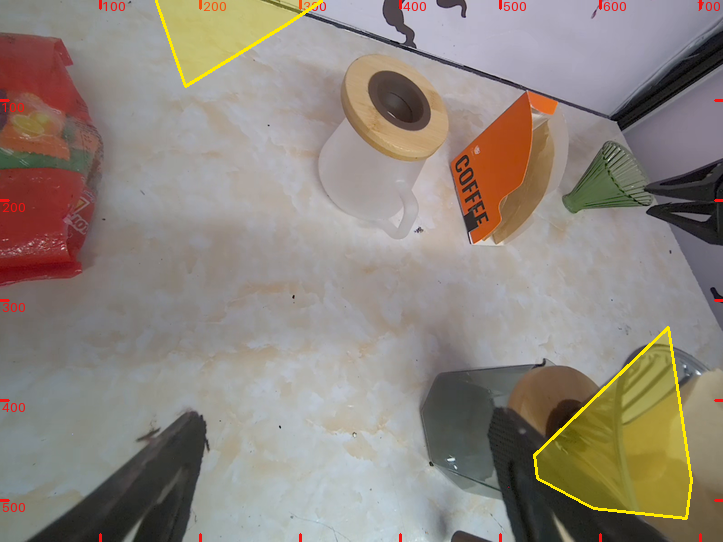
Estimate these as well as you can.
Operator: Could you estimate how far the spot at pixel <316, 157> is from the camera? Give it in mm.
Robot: ~324 millimeters
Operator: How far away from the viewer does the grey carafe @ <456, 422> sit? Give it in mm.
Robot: ~243 millimeters
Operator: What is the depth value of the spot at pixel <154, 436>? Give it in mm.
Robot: ~198 millimeters
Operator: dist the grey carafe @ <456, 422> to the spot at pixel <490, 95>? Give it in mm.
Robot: ~487 millimeters
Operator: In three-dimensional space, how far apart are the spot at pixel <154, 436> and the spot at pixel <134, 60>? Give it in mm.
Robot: ~313 millimeters
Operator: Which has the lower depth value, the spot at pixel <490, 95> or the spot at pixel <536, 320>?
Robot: the spot at pixel <536, 320>
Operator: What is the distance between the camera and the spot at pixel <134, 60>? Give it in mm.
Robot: ~274 millimeters
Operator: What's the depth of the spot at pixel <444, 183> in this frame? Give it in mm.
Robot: ~391 millimeters
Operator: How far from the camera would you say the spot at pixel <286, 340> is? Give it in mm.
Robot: ~252 millimeters
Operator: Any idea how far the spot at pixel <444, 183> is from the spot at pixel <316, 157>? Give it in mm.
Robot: ~168 millimeters
